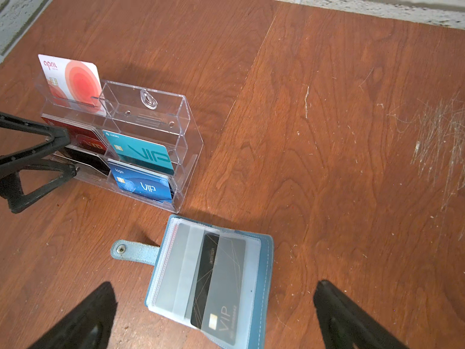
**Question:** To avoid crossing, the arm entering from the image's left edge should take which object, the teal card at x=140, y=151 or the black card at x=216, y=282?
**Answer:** the teal card

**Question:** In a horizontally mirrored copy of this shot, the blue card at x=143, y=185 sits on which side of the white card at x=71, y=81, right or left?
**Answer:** left

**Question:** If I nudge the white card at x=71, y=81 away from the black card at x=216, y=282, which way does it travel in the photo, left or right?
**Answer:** left

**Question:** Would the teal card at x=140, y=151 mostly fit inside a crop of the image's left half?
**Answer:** yes

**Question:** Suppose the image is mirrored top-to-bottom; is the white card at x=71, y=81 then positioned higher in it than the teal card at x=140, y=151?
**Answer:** no

